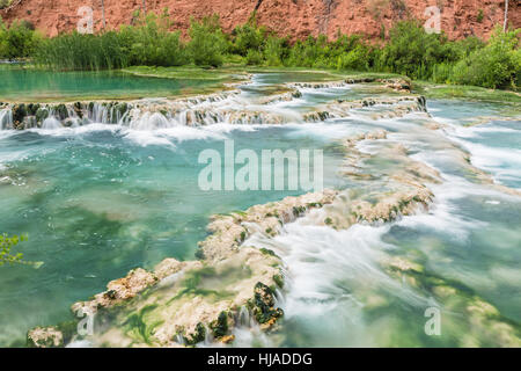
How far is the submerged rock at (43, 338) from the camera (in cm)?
236.7
